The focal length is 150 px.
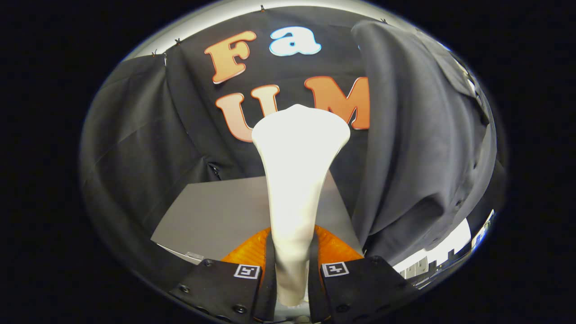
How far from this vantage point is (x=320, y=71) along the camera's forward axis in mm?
550

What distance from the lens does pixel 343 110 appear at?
646 mm

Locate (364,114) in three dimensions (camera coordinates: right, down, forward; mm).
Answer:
(364, -310, 639)

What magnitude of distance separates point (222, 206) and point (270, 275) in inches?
13.57

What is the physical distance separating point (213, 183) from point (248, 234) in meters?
0.278

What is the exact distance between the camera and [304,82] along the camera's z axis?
1.939ft

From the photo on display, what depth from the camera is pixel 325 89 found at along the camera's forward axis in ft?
1.948

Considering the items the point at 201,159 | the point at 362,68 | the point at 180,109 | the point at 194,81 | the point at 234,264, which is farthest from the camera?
the point at 201,159

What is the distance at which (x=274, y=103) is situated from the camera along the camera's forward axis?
675 millimetres

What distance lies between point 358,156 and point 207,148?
0.960 metres

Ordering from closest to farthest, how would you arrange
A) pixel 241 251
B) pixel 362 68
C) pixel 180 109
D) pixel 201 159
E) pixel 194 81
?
pixel 241 251 < pixel 362 68 < pixel 194 81 < pixel 180 109 < pixel 201 159

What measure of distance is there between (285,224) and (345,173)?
0.820 metres

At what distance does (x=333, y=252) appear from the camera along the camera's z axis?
0.084 metres

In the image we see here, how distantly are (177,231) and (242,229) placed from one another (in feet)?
0.679

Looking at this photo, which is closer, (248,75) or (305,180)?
(305,180)

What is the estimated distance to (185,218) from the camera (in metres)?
0.315

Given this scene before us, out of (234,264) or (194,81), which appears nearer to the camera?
(234,264)

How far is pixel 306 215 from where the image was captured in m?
0.103

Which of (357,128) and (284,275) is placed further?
(357,128)

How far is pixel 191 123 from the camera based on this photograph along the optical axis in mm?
743

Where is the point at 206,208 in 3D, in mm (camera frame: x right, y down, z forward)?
(-243, 131, 352)

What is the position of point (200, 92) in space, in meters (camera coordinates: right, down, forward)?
(-0.540, -0.511, 0.634)

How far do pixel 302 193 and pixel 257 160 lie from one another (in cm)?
85.6
